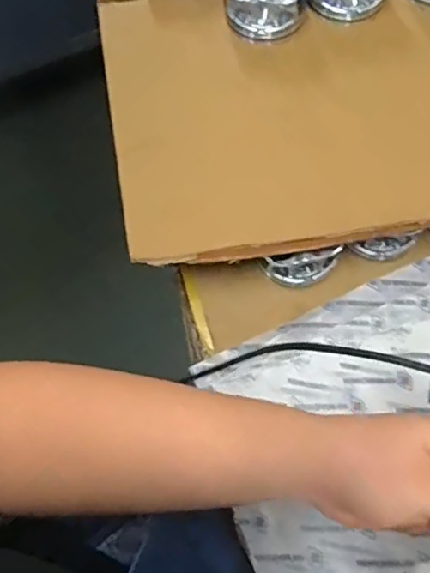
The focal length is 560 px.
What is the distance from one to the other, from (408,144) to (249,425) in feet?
1.301

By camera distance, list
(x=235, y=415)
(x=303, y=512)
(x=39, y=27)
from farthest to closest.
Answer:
(x=39, y=27) > (x=303, y=512) > (x=235, y=415)

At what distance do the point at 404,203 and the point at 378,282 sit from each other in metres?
0.120

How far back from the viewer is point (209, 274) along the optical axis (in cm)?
54.1

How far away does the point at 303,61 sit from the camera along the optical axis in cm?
55.9

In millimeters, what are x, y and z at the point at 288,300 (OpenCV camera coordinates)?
(71, 13, 531)

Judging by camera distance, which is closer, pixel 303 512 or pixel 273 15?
pixel 303 512

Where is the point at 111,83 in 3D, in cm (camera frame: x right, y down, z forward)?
(-9.7, -19.2, 53.6)

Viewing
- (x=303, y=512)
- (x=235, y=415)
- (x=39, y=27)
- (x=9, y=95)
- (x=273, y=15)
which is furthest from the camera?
(x=9, y=95)

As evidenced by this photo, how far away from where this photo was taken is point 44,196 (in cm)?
142.1

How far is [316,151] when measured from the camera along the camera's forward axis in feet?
1.903

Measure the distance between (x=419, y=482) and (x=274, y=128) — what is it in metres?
0.401

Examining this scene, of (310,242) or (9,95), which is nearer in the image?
(310,242)

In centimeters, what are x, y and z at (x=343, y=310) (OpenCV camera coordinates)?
(11.7, 2.1, 50.0)

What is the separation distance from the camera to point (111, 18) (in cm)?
56.3

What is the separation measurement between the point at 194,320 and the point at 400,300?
188 mm

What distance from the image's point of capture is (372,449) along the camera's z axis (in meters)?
0.278

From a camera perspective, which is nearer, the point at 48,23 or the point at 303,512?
the point at 303,512

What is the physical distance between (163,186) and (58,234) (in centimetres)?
95.5

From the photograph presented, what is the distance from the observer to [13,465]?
1.005 feet

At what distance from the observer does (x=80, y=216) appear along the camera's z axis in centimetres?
142.3

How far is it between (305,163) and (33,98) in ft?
3.730

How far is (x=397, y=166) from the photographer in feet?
1.893
